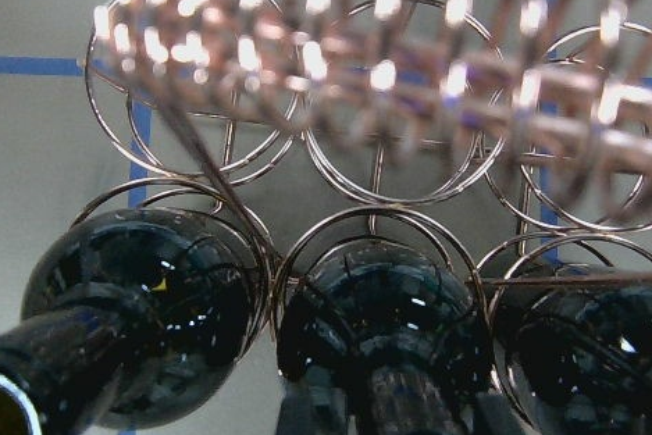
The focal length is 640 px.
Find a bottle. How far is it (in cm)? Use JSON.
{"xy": [139, 307], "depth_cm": 17.5}
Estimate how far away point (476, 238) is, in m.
0.367
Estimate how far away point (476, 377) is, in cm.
20.7
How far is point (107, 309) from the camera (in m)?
0.164
